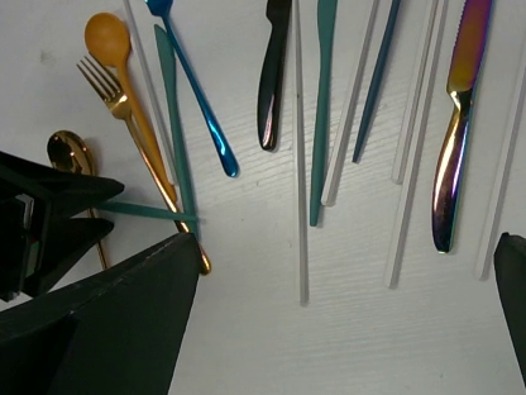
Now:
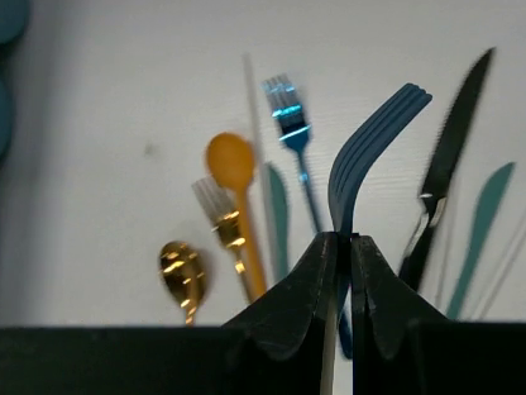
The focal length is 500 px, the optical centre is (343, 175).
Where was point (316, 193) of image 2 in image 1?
[185, 49]
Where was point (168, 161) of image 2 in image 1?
[61, 62]
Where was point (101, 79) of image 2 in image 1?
out of view
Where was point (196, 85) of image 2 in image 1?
out of view
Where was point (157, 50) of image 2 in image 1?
out of view
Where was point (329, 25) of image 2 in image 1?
out of view
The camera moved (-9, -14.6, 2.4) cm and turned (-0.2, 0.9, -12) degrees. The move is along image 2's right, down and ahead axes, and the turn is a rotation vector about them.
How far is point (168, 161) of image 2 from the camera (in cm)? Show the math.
Same point in image 1: (61, 62)
Lens distortion: small
Without the rotation = (61, 62) rotated by (0.2, -0.9, 12) degrees = (81, 2)
Disparity in y = 2 − 161 = -159 px
Pixels from centre = 2 − 175 = -173 px
Depth = (focal length × move down − pixels from centre × move ahead) / disparity = (500 × (-14.6) − (-173) × 2.4) / (-159) = (-7300 − (-415.2)) / (-159) = -6884.8 / (-159) = 43.3 cm
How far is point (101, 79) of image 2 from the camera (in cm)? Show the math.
Same point in image 1: out of view, so can't triangulate
Estimated depth ≈ 46.4 cm
